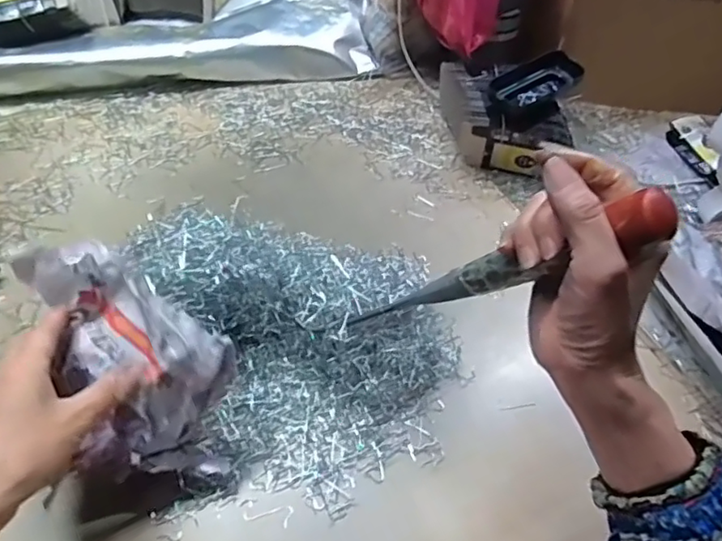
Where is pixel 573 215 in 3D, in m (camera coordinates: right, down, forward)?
(0.102, -0.027, 0.275)

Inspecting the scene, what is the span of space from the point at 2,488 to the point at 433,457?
0.946 ft

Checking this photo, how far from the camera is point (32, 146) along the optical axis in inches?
26.70

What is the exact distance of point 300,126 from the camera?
714mm

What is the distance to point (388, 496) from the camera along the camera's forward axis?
440 mm

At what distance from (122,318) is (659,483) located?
35.4 centimetres

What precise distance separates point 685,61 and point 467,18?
0.401m

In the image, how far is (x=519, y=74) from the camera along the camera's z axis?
64.0cm

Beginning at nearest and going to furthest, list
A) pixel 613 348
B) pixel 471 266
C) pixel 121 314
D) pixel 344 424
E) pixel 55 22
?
pixel 613 348 → pixel 471 266 → pixel 121 314 → pixel 344 424 → pixel 55 22

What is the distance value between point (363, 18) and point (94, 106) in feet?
1.214

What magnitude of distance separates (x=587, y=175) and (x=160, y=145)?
21.07 inches

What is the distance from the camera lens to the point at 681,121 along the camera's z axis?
2.415ft

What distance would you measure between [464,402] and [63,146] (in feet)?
1.747

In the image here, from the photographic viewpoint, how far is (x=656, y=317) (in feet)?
1.810

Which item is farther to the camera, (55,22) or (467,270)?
(55,22)

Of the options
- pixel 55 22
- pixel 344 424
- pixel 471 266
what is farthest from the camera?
pixel 55 22

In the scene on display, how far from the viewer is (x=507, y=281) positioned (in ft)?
1.125

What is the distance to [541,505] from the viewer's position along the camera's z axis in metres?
0.422

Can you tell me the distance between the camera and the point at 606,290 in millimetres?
275

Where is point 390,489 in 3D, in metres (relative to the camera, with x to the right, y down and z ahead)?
(0.023, 0.168, 0.443)

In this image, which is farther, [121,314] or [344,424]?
[344,424]

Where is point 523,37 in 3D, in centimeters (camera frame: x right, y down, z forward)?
(21.3, -30.5, 75.2)

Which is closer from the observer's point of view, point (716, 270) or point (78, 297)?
point (78, 297)
